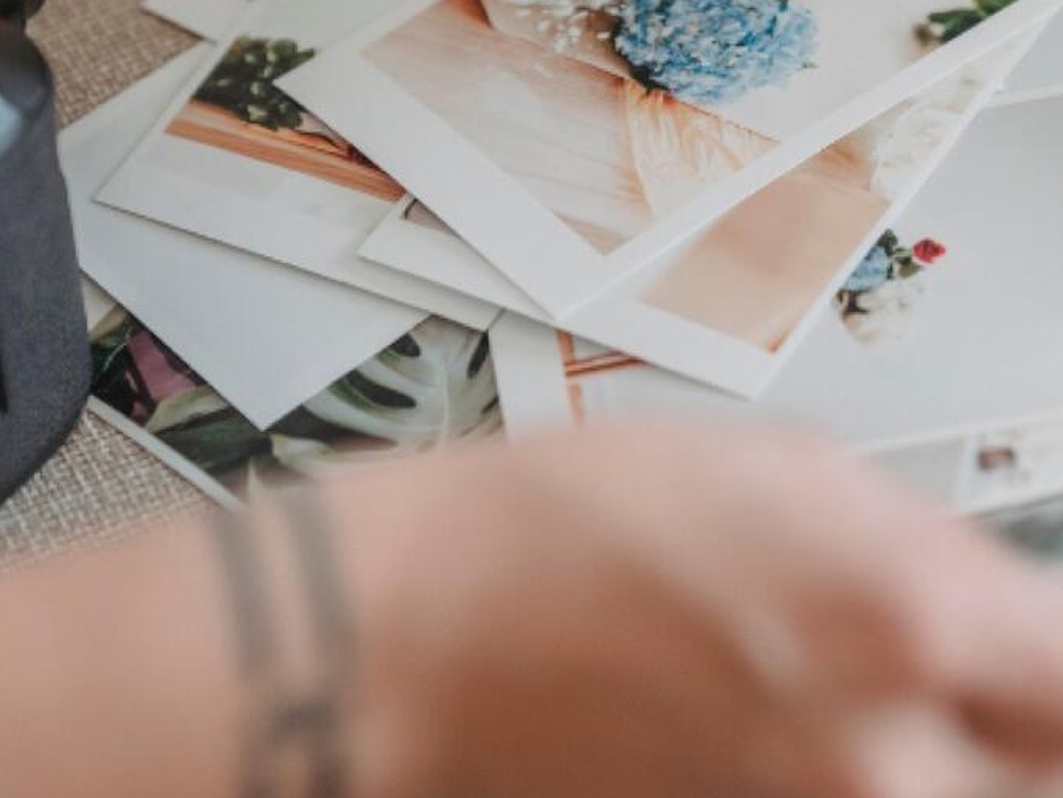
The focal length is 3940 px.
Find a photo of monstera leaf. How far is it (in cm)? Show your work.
Location: (321, 428)
Edge pixels: (94, 396), (497, 401)
Span in pixels = √((497 − 94)² + (401 − 396)²) = 403 px
True span ≈ 8.7 cm
Depth = focal length × true span / span in pixels = 3940 × 8.7 / 403 = 85.1 cm
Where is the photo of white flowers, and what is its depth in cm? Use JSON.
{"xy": [696, 34], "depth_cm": 88.8}
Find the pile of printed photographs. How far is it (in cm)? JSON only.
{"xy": [723, 127], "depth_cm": 87.1}
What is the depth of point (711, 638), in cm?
63.2
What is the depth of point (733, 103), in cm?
87.5
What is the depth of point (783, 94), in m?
0.876
